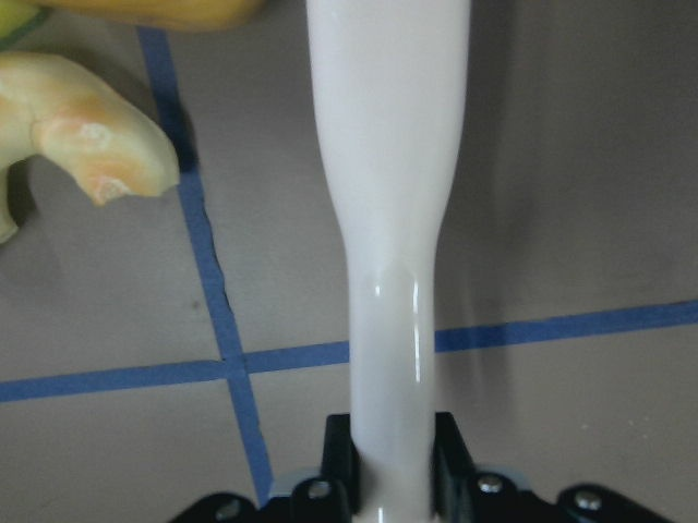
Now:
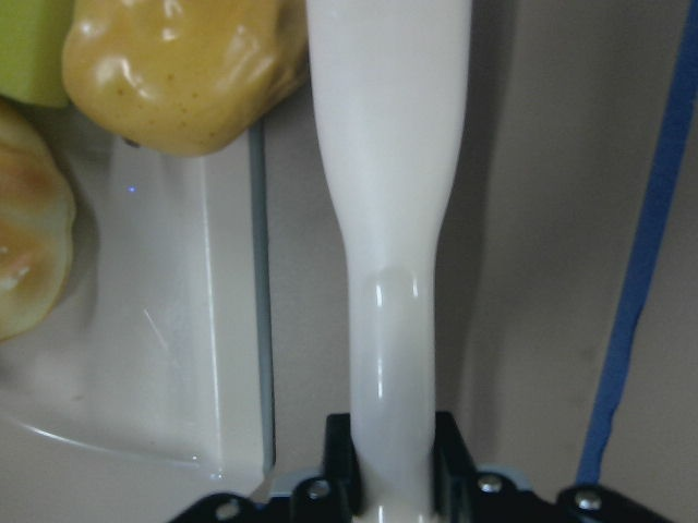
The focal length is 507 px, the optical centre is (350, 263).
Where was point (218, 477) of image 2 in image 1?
out of view
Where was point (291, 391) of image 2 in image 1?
out of view
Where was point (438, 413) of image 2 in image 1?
on the gripper
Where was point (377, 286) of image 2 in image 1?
moved
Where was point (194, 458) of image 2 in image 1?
out of view
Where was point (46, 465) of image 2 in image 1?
out of view
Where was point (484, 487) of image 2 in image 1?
on the gripper
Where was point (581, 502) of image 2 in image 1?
on the gripper
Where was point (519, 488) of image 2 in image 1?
on the gripper
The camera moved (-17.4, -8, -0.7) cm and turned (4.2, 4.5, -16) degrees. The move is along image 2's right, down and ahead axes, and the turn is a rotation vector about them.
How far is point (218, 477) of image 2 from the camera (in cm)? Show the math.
In image 1: out of view, so can't triangulate
Depth by eye ≈ 21.0 cm
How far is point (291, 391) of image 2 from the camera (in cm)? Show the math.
In image 1: out of view, so can't triangulate
Depth by eye ≈ 20.4 cm
